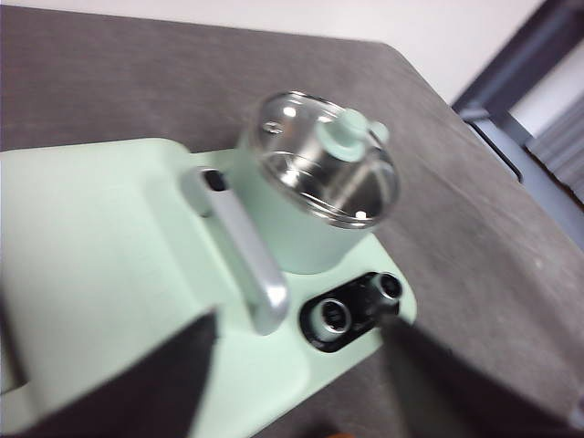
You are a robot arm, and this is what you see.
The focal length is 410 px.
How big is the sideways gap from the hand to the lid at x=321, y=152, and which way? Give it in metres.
For the lid at x=321, y=152: 0.019m right.
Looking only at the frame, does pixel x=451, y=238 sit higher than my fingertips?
Yes.
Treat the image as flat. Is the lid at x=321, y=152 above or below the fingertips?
The lid at x=321, y=152 appears above the fingertips in the image.
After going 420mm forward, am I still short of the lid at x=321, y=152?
No
